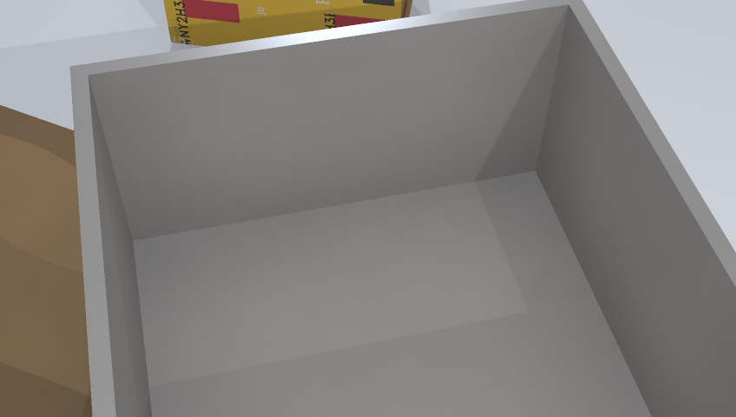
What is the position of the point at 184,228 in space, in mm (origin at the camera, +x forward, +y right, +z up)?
(317, -59, -6)

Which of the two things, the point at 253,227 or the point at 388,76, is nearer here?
the point at 388,76

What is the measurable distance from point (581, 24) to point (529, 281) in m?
0.080

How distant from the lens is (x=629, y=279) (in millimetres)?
275

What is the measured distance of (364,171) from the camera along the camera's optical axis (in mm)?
317

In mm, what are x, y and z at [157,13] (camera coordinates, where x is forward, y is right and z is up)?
(395, -84, 78)

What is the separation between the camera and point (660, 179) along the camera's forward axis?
0.809 feet

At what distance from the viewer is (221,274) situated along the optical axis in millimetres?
307

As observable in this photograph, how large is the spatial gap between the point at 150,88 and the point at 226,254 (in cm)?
6.4

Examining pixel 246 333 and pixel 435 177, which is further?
pixel 435 177

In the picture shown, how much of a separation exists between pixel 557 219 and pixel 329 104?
86mm

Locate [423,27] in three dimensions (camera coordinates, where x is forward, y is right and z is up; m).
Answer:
(0.278, 0.015, 0.051)

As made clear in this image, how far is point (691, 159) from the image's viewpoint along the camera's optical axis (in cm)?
34.6

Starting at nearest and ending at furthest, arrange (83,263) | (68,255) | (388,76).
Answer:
(83,263) < (388,76) < (68,255)

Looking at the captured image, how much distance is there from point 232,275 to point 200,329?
21mm

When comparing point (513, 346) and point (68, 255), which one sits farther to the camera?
point (68, 255)

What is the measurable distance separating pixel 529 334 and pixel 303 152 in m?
0.087

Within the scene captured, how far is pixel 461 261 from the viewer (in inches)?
12.25

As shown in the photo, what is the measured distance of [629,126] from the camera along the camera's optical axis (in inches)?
10.17

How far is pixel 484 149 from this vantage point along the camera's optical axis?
12.70 inches

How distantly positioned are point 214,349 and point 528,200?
114 mm

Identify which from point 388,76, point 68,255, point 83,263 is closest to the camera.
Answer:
point 83,263

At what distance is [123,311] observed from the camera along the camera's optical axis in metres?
0.248
